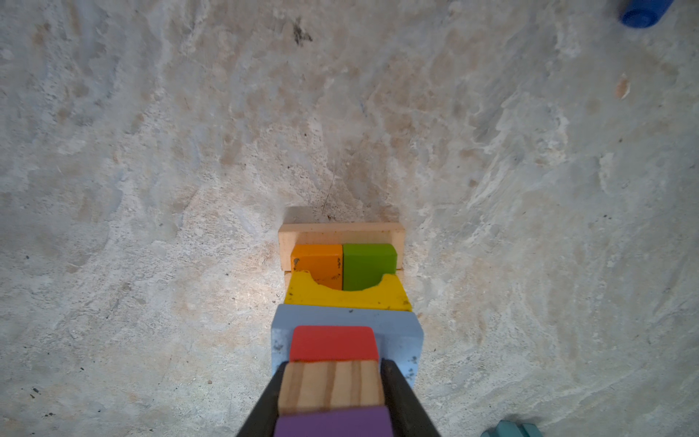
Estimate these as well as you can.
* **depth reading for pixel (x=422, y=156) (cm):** 14.4
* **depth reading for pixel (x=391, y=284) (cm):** 12.5
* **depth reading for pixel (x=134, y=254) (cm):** 16.2
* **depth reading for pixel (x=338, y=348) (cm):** 8.3
